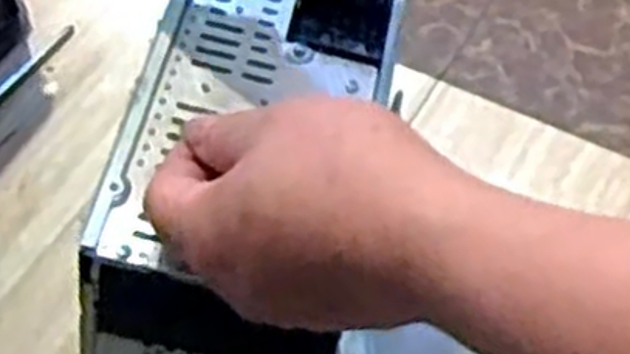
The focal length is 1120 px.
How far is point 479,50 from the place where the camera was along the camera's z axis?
2.480 feet

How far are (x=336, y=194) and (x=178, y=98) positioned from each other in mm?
152

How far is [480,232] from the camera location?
0.30 m

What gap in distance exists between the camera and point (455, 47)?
0.76 metres

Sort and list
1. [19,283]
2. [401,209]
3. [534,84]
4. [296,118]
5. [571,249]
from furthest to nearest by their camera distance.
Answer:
[534,84] > [19,283] > [296,118] > [401,209] > [571,249]

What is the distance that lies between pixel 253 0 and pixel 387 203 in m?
0.21

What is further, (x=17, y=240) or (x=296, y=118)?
(x=17, y=240)

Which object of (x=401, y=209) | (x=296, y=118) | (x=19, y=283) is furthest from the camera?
(x=19, y=283)

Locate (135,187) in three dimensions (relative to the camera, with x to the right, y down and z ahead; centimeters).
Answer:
(-6.9, 0.4, 43.8)

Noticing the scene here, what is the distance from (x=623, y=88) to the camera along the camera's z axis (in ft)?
2.41

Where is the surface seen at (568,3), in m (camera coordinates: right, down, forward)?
(0.181, -0.124, 0.784)

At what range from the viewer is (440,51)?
758 mm

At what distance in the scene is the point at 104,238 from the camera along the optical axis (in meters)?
0.42

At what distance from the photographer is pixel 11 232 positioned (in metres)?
0.68

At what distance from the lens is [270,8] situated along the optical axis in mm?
504

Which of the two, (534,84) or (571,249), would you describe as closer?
(571,249)

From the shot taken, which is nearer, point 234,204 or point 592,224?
point 592,224

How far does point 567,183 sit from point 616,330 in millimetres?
429

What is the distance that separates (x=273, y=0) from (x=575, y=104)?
0.954ft

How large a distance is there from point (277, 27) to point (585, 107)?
0.30 m

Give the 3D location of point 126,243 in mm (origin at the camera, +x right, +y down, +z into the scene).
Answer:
(-70, 25, 425)

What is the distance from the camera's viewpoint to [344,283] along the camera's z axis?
341mm

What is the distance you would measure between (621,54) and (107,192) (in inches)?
17.28
